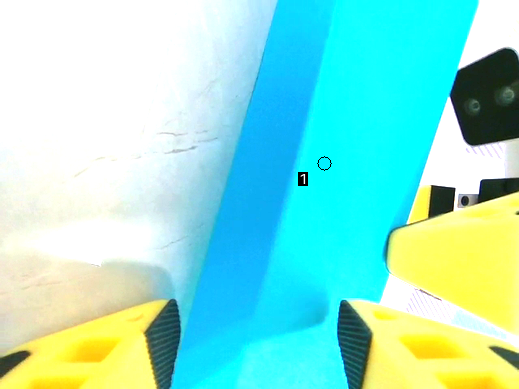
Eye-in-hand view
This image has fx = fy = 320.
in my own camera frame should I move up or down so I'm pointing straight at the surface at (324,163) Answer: Up from the camera's view.
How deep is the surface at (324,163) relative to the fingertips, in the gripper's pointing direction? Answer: The surface at (324,163) is 1.3 cm ahead.
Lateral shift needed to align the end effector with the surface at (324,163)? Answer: Just about 1.8 cm to the right.
